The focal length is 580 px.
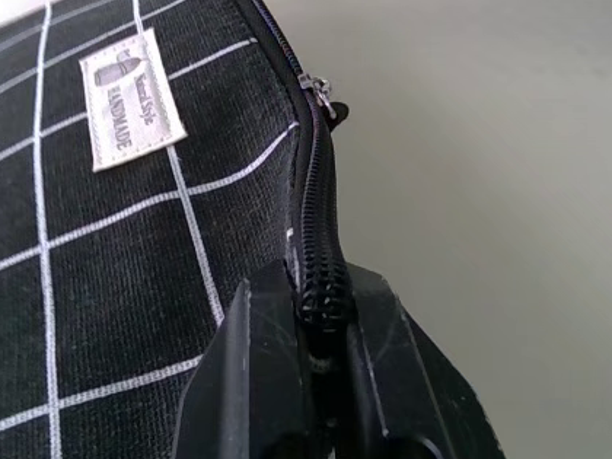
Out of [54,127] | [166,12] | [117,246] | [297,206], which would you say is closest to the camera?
[297,206]

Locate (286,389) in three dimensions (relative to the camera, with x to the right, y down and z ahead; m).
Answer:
(-0.002, 0.018, 0.064)

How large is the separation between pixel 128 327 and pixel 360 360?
6.4 centimetres

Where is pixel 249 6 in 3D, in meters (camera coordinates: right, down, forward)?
(-0.017, -0.066, 0.173)

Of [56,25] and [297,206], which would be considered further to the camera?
[56,25]

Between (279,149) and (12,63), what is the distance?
0.129 meters

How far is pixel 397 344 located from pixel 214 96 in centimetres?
9.9

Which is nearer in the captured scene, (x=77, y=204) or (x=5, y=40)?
(x=77, y=204)

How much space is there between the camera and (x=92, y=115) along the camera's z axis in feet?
0.536

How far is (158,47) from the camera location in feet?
0.579

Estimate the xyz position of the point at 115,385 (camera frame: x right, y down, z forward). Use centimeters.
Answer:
(-3.8, 3.1, 10.9)

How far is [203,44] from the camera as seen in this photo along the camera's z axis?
168mm

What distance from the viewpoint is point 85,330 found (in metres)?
0.119

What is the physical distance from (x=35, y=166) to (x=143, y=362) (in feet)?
0.249

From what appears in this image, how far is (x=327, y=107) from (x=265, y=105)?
1.7 cm

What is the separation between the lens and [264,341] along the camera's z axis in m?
0.070

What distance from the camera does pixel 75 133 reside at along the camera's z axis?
0.160m

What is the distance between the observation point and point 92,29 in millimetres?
197

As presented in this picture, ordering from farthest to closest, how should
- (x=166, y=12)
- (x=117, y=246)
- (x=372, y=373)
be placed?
(x=166, y=12)
(x=117, y=246)
(x=372, y=373)

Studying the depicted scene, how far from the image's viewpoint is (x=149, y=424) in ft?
0.339

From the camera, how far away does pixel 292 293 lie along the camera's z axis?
8.0 centimetres

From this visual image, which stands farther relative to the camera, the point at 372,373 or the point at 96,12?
the point at 96,12

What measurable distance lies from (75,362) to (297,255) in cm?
6.0
